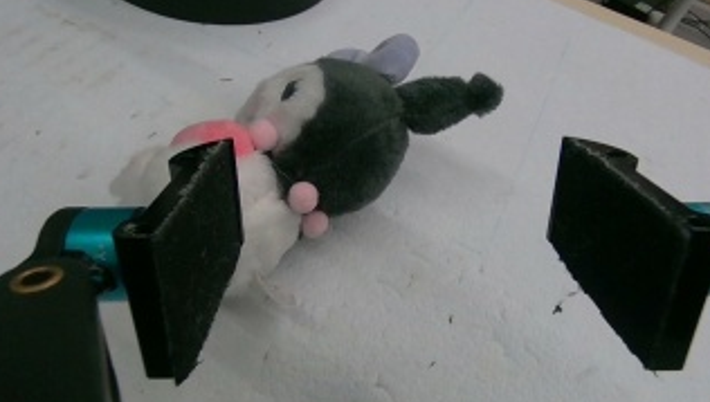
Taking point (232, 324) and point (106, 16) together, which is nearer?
point (232, 324)

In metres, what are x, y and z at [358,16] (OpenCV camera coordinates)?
(0.002, -0.113, 0.299)

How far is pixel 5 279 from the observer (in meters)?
0.068

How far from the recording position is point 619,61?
12.64 inches

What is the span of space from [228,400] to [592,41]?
1.052ft

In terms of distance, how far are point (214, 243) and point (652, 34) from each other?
1.354 ft

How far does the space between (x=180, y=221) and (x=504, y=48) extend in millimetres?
277

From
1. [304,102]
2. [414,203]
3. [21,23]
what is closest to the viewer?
[304,102]

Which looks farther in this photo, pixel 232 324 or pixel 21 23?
pixel 21 23

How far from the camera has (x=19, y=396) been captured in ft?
0.166

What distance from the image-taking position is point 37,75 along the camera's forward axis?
0.221 meters

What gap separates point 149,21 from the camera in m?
0.261

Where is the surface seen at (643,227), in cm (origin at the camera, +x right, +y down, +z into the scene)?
(4.9, 0.5, 8.2)

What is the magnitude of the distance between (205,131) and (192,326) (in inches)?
3.12

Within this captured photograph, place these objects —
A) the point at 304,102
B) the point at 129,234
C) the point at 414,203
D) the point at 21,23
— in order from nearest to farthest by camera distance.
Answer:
the point at 129,234
the point at 304,102
the point at 414,203
the point at 21,23

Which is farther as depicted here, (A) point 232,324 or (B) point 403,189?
(B) point 403,189

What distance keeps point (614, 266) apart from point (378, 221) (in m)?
0.119

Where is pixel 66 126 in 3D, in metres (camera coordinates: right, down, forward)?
(-0.122, -0.031, 0.205)

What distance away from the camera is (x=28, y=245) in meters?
0.169

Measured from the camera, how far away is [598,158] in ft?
0.309

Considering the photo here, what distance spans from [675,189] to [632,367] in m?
0.114

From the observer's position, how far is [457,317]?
0.594 feet

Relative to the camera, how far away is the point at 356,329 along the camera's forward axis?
0.561ft
